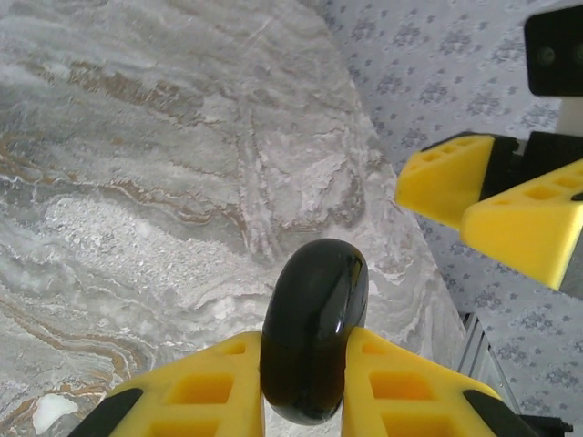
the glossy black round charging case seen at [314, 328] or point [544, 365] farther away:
point [544, 365]
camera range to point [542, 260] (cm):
13.0
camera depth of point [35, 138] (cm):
24.0
